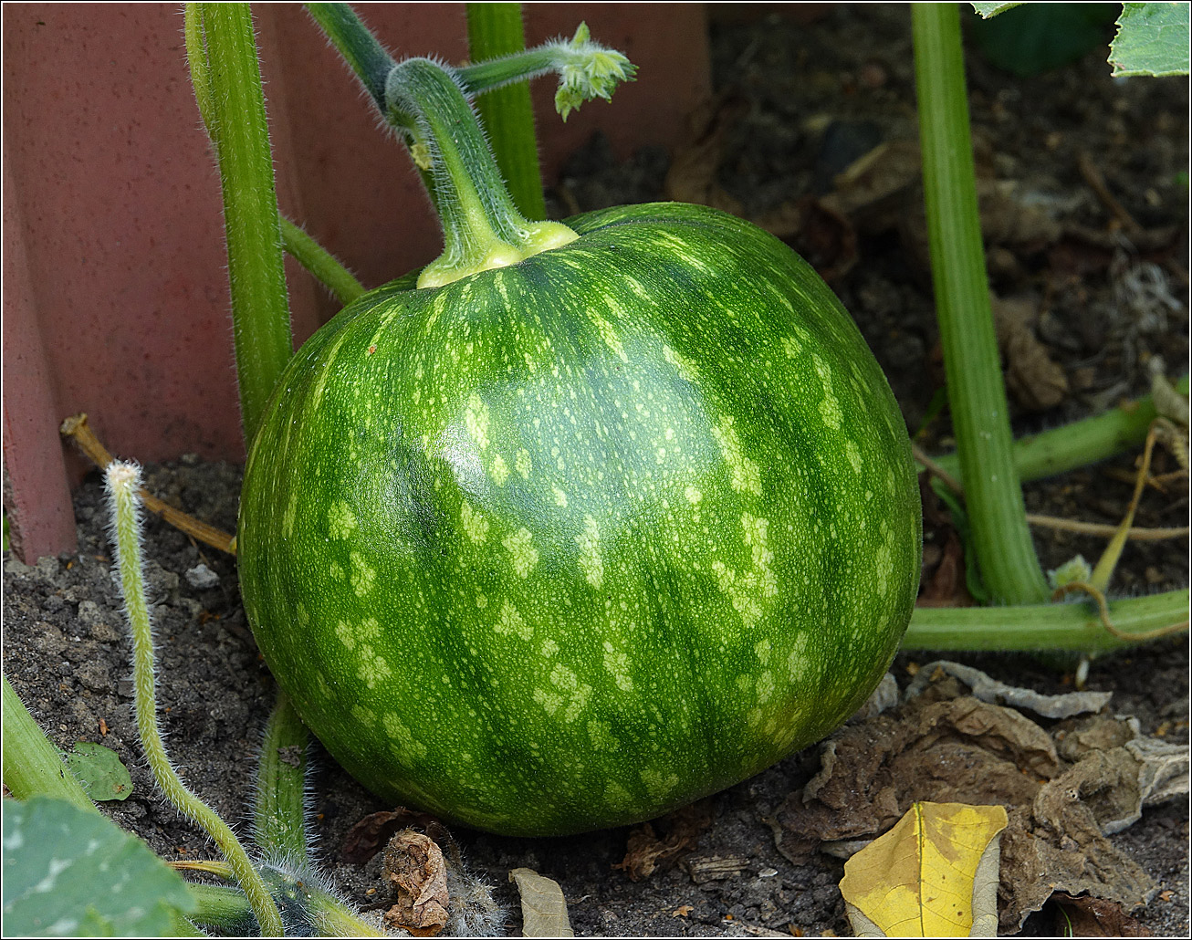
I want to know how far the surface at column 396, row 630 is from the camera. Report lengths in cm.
49.5 cm
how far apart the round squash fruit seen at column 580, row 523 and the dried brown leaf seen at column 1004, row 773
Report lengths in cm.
17.1 cm
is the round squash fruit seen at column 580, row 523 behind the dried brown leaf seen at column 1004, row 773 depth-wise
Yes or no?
no
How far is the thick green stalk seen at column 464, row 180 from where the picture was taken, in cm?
53.9 cm
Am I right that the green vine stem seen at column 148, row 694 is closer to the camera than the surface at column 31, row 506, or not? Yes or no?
yes
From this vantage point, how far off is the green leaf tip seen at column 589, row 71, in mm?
531 mm
